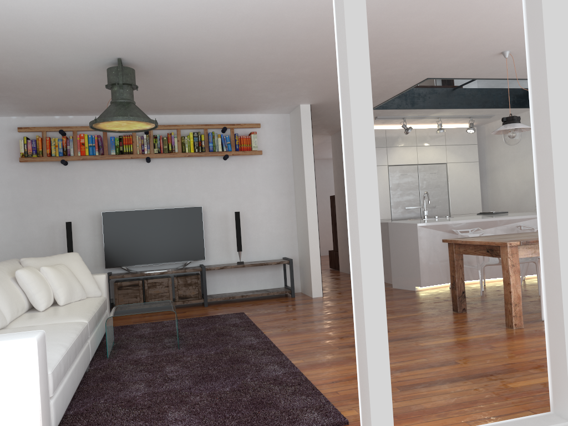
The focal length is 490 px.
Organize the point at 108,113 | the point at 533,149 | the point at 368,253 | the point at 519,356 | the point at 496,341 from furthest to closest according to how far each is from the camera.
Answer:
the point at 108,113 > the point at 496,341 > the point at 519,356 > the point at 533,149 > the point at 368,253

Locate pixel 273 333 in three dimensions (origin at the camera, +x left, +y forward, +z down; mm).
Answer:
(100, 4545, 1110)

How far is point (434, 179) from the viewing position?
853 centimetres

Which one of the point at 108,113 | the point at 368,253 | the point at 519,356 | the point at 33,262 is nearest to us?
the point at 368,253

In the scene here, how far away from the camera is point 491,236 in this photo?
495cm

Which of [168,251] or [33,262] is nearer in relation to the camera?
[33,262]

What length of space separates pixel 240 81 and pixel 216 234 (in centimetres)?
227

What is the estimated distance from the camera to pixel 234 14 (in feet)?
11.3

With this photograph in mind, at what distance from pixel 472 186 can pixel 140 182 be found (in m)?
5.70

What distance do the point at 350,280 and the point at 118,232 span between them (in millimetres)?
3577

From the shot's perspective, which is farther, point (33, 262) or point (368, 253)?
point (33, 262)

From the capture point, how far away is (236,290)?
6.66 meters

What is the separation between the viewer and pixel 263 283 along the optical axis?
6.75 metres

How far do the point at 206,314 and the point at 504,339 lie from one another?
3.19 metres

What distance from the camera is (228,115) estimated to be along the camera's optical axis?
6.69 metres

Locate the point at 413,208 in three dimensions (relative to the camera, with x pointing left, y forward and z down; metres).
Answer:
(-2.22, 8.42, -0.07)

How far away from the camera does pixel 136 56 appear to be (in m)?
4.18

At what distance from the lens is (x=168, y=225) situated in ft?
20.6

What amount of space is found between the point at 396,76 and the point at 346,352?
3091 mm

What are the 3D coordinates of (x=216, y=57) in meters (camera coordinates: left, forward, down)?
(0.60, 4.35, -1.37)

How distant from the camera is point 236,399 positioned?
2.86 metres

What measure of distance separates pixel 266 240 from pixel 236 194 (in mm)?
755
